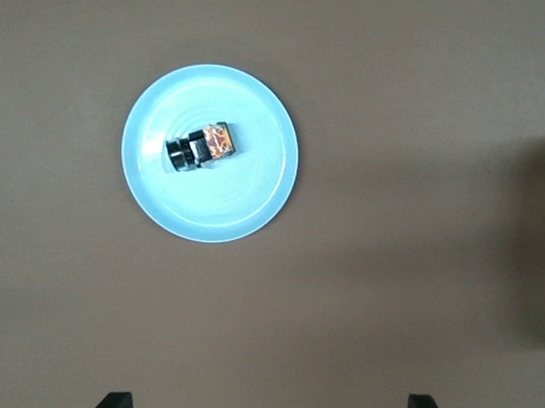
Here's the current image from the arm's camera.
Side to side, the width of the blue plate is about 18.5 centimetres.
